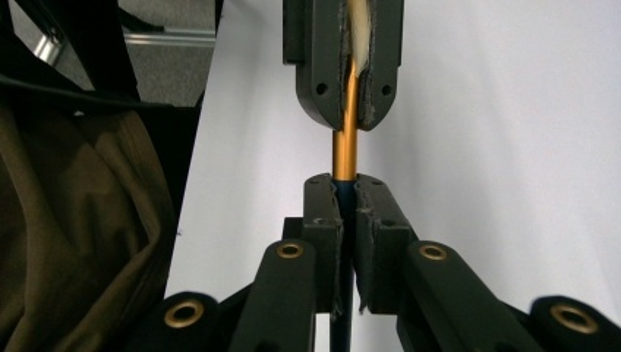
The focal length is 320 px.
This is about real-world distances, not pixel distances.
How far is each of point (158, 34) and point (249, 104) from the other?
109.8 cm

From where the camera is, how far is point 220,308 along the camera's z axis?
0.061 m

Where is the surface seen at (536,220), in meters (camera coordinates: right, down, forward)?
(0.154, 0.030, 0.214)

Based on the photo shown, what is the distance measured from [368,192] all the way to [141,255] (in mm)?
227

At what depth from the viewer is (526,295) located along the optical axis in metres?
0.191

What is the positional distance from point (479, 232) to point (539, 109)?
0.131 meters

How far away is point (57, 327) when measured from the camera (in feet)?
0.717

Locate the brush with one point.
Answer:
(346, 140)

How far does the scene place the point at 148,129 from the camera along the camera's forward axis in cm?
33.8

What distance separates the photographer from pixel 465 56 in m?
0.285

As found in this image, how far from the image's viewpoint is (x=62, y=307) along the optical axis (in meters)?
0.216

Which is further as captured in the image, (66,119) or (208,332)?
(66,119)

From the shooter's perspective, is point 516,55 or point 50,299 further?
point 516,55

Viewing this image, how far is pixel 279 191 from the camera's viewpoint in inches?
8.56

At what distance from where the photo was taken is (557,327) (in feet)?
0.178

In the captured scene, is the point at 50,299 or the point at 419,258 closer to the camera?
the point at 419,258

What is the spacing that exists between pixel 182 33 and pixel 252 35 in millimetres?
1022

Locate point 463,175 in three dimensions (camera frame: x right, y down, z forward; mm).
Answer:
(111, 0, 229)
